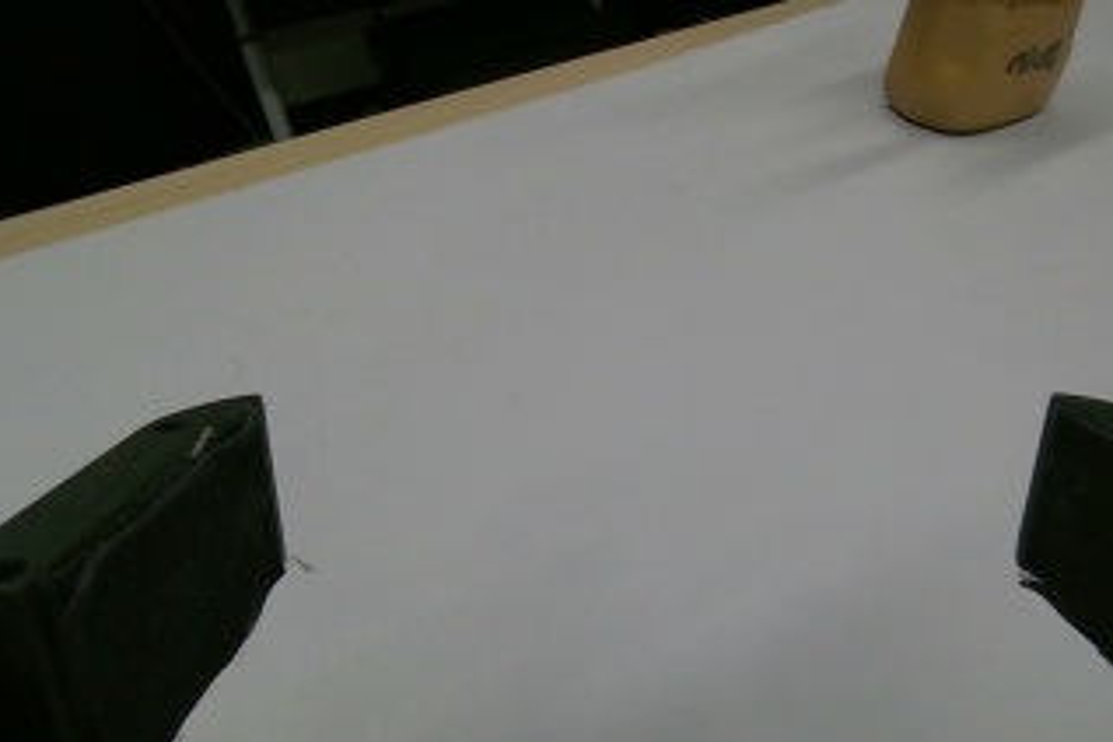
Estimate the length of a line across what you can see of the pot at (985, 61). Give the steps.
True size ~ 8.0 cm
Opposite edges: (887, 68), (1062, 68)
Apparent size = 1062 - 887 = 175 px
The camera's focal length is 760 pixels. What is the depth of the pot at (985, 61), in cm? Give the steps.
Distance = focal length * true size / apparent size = 760 * 8.0 / 175 = 34.7 cm
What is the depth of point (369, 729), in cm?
17.5
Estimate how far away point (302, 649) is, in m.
0.191
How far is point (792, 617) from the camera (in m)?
0.188
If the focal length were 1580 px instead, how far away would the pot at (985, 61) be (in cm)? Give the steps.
Distance = focal length * true size / apparent size = 1580 * 8.0 / 175 = 72.2 cm
